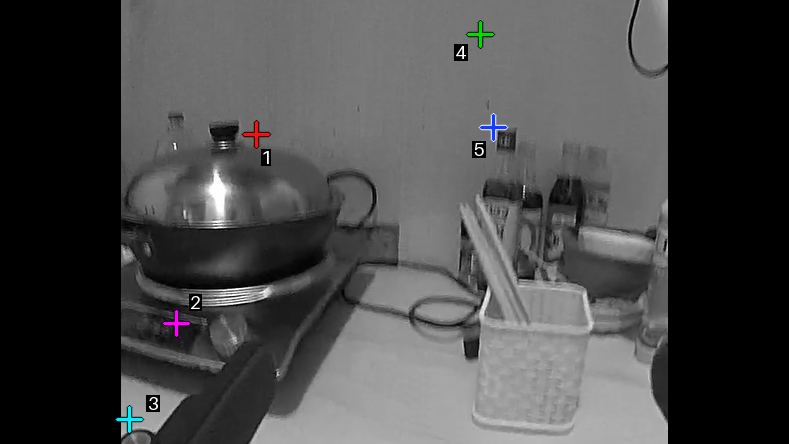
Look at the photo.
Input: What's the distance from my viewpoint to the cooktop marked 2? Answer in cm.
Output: 42.9 centimeters
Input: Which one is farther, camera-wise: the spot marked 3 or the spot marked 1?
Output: The spot marked 1
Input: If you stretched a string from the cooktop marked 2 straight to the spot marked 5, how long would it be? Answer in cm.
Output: 59.1 centimeters
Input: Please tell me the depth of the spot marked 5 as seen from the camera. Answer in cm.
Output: 75.9 centimeters
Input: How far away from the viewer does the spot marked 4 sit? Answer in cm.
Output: 72.4 centimeters
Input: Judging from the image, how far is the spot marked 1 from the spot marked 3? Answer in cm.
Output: 58.1 centimeters
